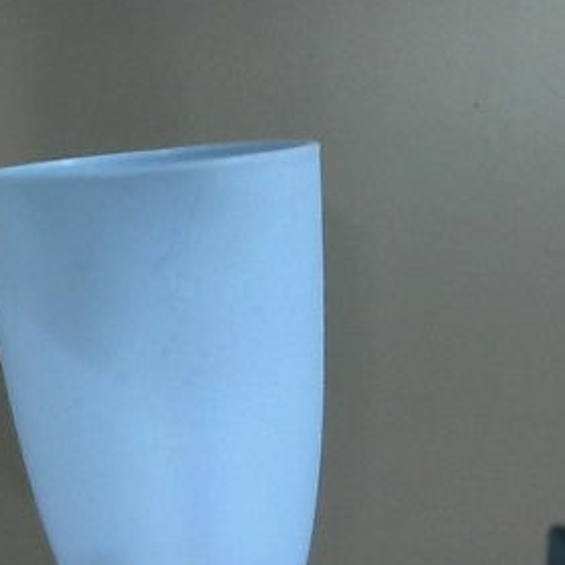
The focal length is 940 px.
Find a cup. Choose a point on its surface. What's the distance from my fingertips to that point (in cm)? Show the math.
Where the fingertips would meet: pixel (255, 552), depth ≈ 16.0 cm
Cup: pixel (152, 277), depth ≈ 18.3 cm
Ahead = object depth − fingertip depth = 18.3 − 16.0 = 2.3 cm
Right of the fingertips ≈ -1.8 cm
Down from the fingertips ≈ -4.6 cm
Distance = √(ahead² + right² + down²) = √(2.3² + (-1.8)² + (-4.6)²) = 5.4 cm
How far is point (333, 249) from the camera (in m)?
0.27
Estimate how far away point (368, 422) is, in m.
0.27
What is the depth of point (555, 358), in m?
0.28
